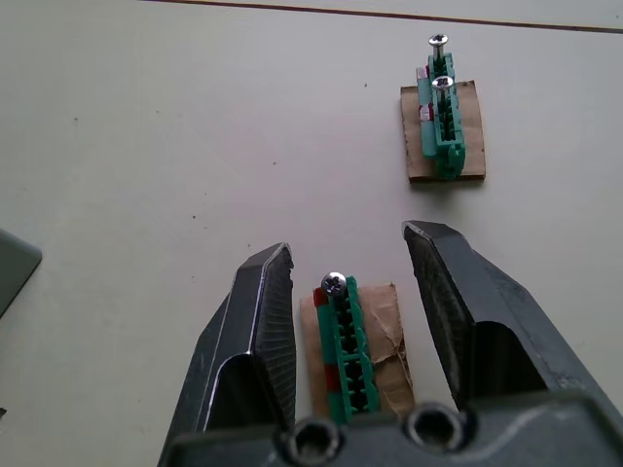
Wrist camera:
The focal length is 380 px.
**how far the green terminal block at (343, 366) from the spot at pixel (505, 330)
Measure in mm.**
48 mm.

**What depth does the camera see the green terminal block at (343, 366) at? Measure in mm.**
99 mm.

**The spot at pixel (458, 276) — depth? Measure in mm.**
69 mm.

**I'd like the distance from the camera to the spot at pixel (361, 183). Measure in mm.**
140 mm.

**For this image, is the spot at pixel (249, 275) less than 40 mm away from the camera?**
No.

**farther from camera: the spot at pixel (441, 236) than the spot at pixel (17, 283)?**
No.

**Let me know the depth of the spot at pixel (505, 330). Measure in mm.**
61 mm.

**How far into the scene is the spot at pixel (227, 301), counting from the camera? Measure in mm.**
77 mm.

